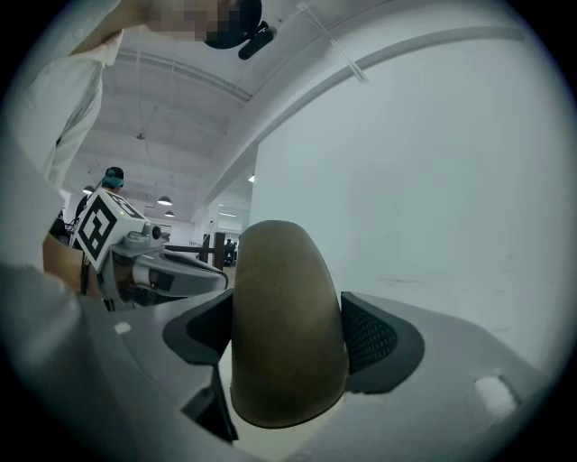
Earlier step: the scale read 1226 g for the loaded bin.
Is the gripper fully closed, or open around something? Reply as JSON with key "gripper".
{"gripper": "open around something"}
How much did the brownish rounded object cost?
Can't tell from the photo
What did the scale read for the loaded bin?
1226 g
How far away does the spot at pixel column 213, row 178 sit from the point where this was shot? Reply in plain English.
Somewhere near 2.41 m.
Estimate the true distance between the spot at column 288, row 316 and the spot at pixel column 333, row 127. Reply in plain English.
Estimated: 0.75 m.
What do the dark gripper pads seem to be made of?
Rubber or soft plastic
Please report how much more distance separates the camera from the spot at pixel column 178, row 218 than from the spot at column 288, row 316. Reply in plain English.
4.63 m behind.
